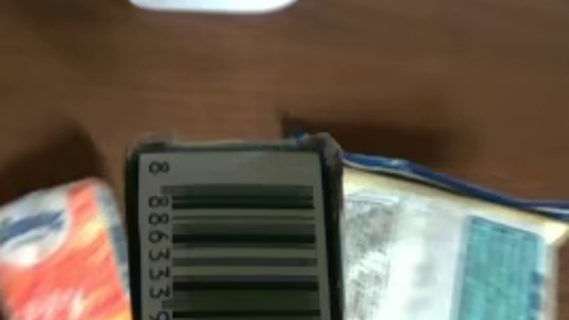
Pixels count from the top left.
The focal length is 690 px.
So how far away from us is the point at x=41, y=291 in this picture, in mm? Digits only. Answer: 252
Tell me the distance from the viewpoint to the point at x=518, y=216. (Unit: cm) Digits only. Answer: 31.4
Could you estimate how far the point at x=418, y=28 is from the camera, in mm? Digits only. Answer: 406
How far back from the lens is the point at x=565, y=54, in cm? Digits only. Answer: 46.3
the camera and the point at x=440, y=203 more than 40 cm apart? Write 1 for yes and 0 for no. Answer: 0
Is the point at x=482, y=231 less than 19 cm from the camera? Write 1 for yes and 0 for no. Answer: 0
